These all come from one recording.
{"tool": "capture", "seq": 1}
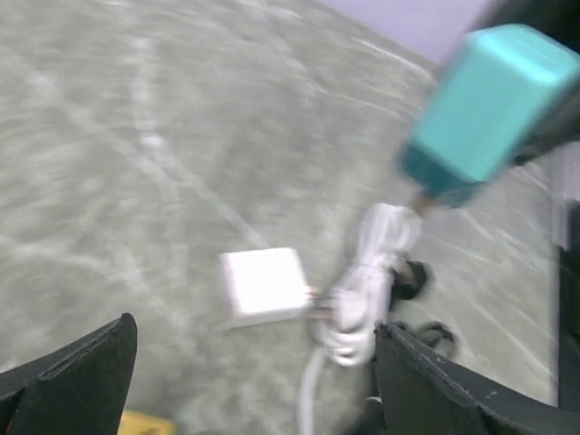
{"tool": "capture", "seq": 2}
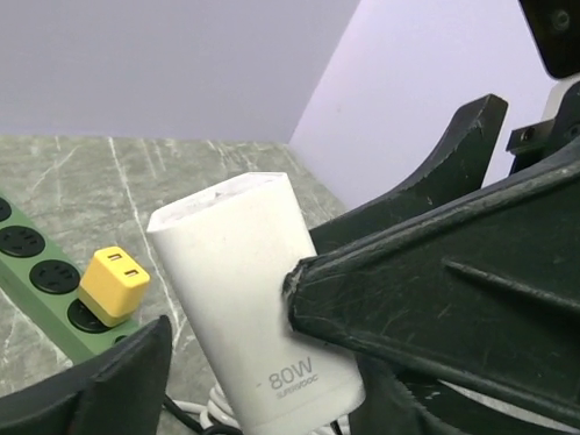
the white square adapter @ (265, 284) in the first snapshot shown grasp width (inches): 2.4
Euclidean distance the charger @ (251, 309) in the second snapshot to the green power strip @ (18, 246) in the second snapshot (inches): 13.0
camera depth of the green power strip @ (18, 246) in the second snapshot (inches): 14.2
